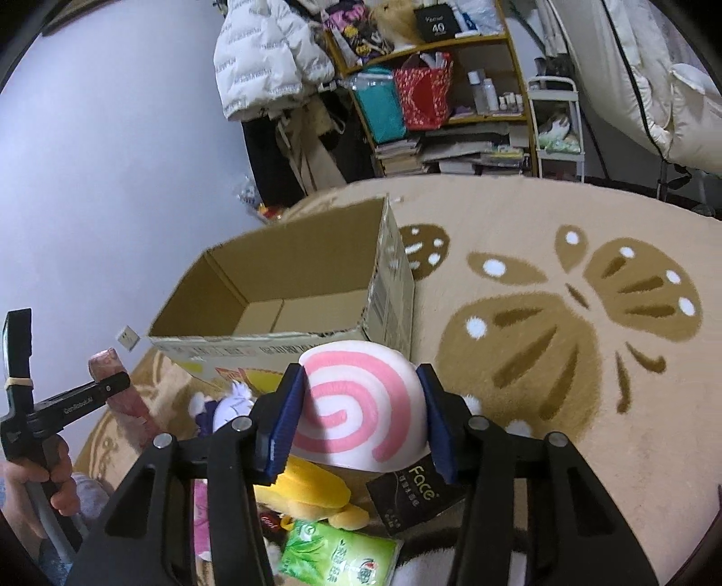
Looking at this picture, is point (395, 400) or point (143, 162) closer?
point (395, 400)

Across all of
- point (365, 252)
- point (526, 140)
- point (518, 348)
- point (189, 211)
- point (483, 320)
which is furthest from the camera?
point (189, 211)

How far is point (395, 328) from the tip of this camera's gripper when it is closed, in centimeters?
7.7

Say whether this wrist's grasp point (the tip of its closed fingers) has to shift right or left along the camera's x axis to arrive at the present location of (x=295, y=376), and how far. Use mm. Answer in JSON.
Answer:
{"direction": "left", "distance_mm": 26}

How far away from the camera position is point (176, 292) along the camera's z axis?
270 mm

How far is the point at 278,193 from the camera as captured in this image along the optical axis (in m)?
1.160

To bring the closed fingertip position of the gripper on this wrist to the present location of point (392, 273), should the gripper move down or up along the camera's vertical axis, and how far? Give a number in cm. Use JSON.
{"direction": "up", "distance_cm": 5.5}

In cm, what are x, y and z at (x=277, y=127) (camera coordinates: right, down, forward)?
(-35.0, -72.4, 98.1)

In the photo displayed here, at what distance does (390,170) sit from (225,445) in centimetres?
123.3

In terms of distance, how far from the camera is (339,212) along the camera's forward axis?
249 millimetres

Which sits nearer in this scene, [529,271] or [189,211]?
[529,271]

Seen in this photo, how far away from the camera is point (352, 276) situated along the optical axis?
1.008 feet

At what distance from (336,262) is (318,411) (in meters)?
0.211

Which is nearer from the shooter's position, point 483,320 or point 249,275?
point 483,320

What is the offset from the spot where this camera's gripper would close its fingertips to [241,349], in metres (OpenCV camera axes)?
(-0.083, -0.001, 0.049)

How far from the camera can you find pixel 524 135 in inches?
31.82

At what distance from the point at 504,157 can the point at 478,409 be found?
1.058 meters

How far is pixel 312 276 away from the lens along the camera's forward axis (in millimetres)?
318

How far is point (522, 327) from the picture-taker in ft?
0.717

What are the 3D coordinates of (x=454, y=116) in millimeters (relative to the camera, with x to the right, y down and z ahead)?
(370, -717, 874)

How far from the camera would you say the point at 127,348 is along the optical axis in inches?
35.57

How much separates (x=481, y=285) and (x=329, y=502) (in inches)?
9.46

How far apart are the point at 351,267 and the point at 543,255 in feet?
0.727

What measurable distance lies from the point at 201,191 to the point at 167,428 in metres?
1.158

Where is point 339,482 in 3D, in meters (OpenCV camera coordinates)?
(-0.014, 0.120, 0.154)

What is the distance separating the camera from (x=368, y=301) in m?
0.152

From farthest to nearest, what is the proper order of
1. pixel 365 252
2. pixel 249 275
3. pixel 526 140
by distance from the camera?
pixel 526 140
pixel 249 275
pixel 365 252
